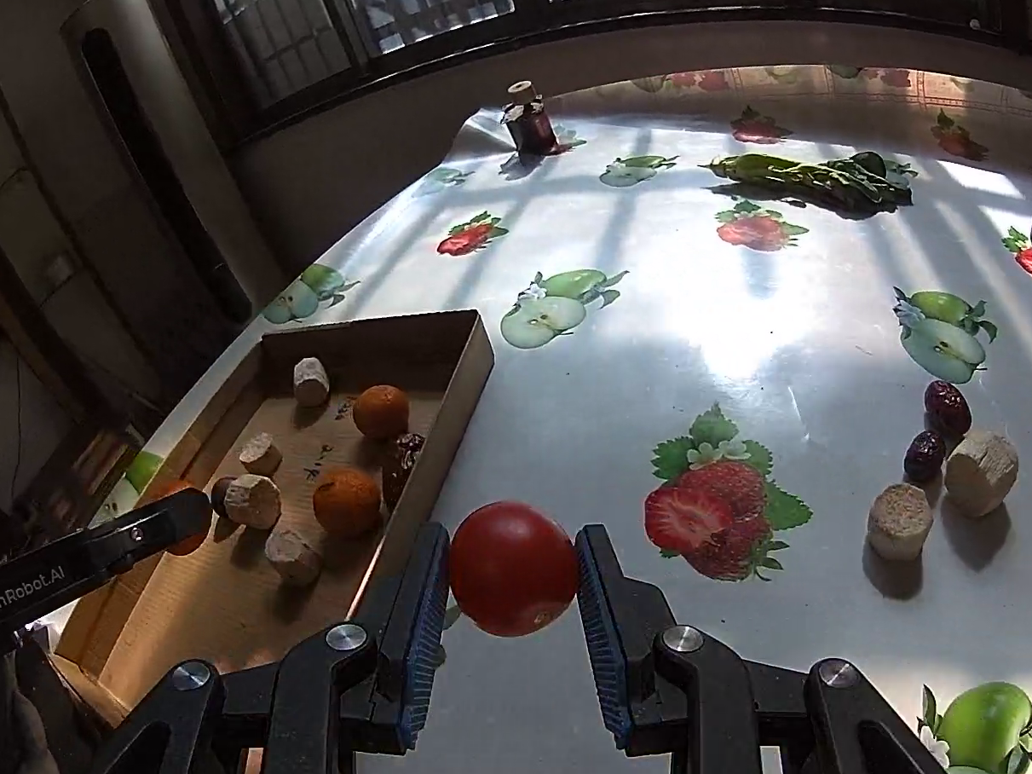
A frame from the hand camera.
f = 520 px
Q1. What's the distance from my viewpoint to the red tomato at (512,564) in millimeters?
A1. Approximately 106 millimetres.

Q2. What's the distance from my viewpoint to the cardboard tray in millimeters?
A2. Approximately 250 millimetres.

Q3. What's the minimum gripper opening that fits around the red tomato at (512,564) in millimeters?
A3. Approximately 30 millimetres.

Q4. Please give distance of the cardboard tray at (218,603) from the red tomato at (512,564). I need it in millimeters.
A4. Approximately 233 millimetres.

